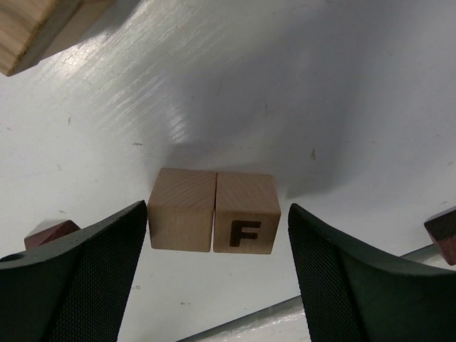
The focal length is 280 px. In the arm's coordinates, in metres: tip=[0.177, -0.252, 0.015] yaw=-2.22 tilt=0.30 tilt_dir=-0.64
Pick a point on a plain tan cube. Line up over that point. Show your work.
Plain tan cube: at (182, 197)
Where the gripper would land: (215, 205)
Offset right in the picture ≈ -0.015 m
Offset up in the picture ≈ 0.016 m
Picture right, in the arm's axes = (cos(yaw), sin(yaw)) = (cos(-2.22), sin(-2.22)) = (-0.605, -0.797)
Picture up, in the arm's axes = (-sin(yaw), cos(yaw)) = (0.797, -0.605)
Move = offset right × picture right + offset up × picture up = -0.015 × (-0.605, -0.797) + 0.016 × (0.797, -0.605) = (0.022, 0.002) m
Target = tip + move = (0.177, -0.252) + (0.022, 0.002) = (0.199, -0.250) m
Length of the move = √(0.022² + 0.002²) = 0.022 m
Already lined up (within 0.02 m)? 0.022 ≥ 0.02, so no
